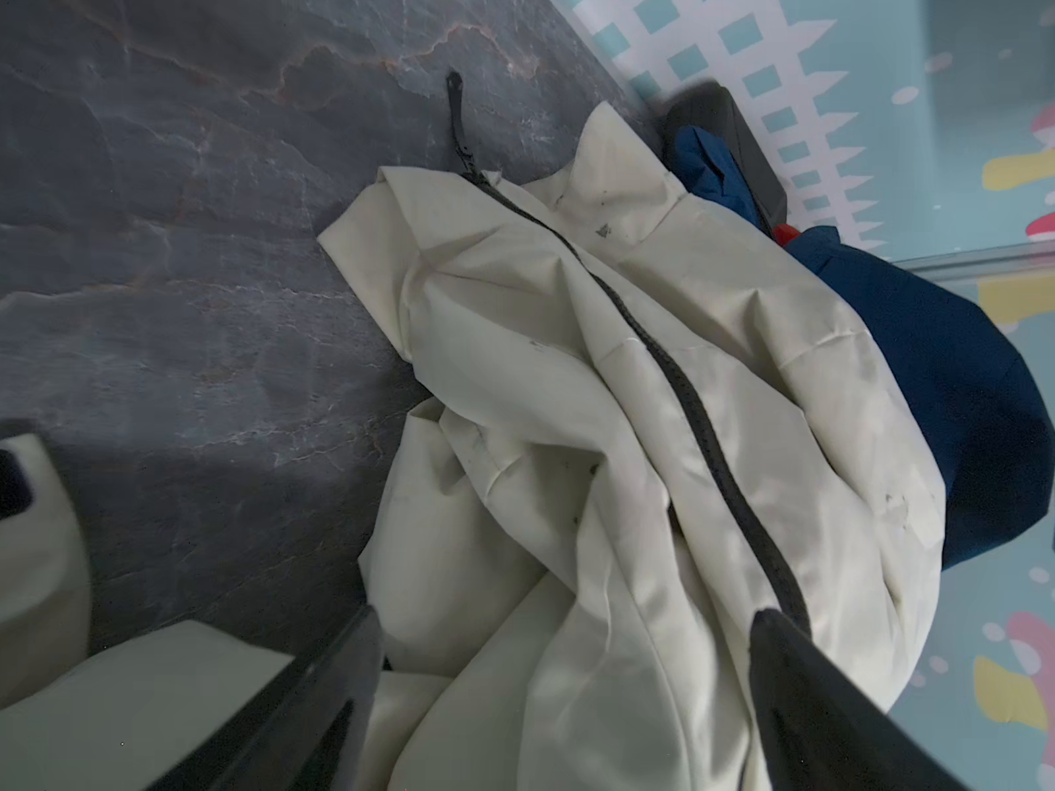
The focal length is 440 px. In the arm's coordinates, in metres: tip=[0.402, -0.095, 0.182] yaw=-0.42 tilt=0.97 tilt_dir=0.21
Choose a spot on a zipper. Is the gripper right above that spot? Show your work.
Zipper: at (759, 539)
Where the gripper would land: (287, 513)
Gap right in the image: about 0.081 m
Gap up in the image: about 0.005 m (measured parallel to the ground, though from here the point appears below the landing spot)
Image right, in the arm's axes = (cos(yaw), sin(yaw)) = (cos(-0.42), sin(-0.42)) = (0.913, -0.408)
Image up, in the arm's axes = (-sin(yaw), cos(yaw)) = (0.408, 0.913)
Move = gap right * image right + gap up * image up = 0.081 * (0.913, -0.408) + 0.005 * (0.408, 0.913) = (0.076, -0.028) m
New position = tip + move = (0.402, -0.095) + (0.076, -0.028) = (0.478, -0.123) m
Distance to move = sqrt(0.076^2 + (-0.028)^2) = 0.081 m
Lined up (within 0.02 m)? 0.081 >= 0.02, so no
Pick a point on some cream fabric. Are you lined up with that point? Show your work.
Cream fabric: at (579, 605)
Where the gripper would land: (287, 513)
Gap right in the image: about 0.036 m
Gap up in the image: about -0.012 m
Image right, in the arm's axes = (cos(yaw), sin(yaw)) = (cos(-0.42), sin(-0.42)) = (0.913, -0.408)
Image up, in the arm's axes = (-sin(yaw), cos(yaw)) = (0.408, 0.913)
Move = gap right * image right + gap up * image up = 0.036 * (0.913, -0.408) + (-0.012) * (0.408, 0.913) = (0.028, -0.026) m
New position = tip + move = (0.402, -0.095) + (0.028, -0.026) = (0.430, -0.121) m
Distance to move = sqrt(0.028^2 + (-0.026)^2) = 0.038 m
Lined up (within 0.02 m)? 0.038 >= 0.02, so no
